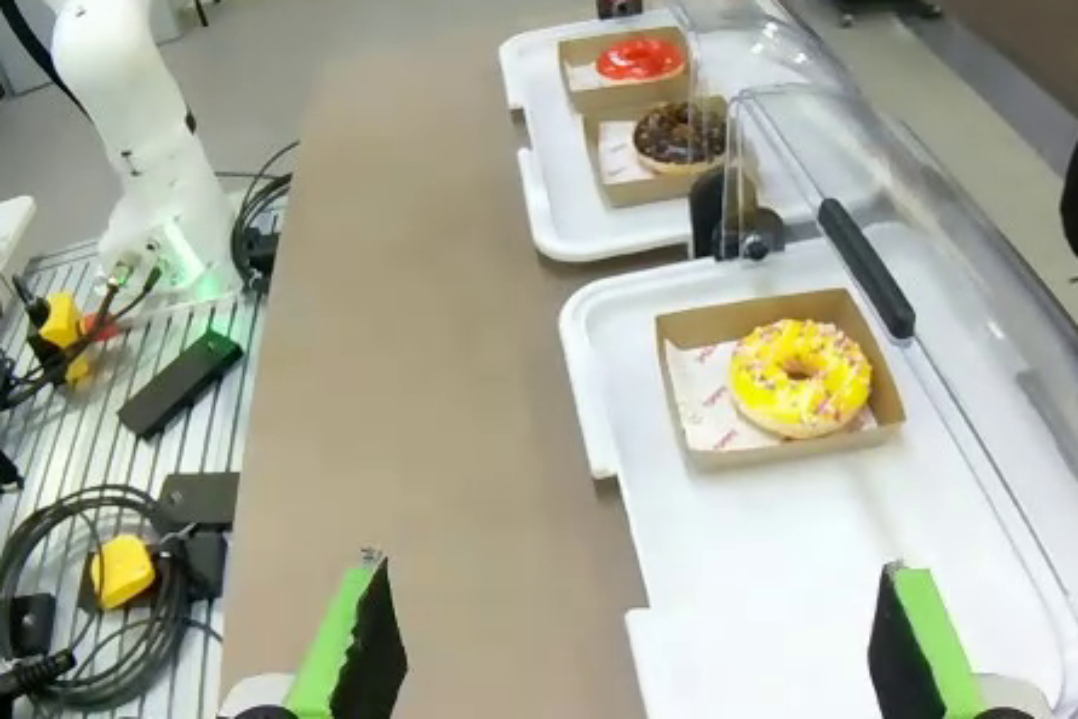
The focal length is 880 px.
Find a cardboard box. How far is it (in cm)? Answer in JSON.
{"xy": [718, 323], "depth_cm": 62.2}
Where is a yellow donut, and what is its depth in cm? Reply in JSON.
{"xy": [798, 371], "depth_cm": 57.9}
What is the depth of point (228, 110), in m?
3.039
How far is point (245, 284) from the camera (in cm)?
99.6
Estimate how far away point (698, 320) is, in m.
0.620
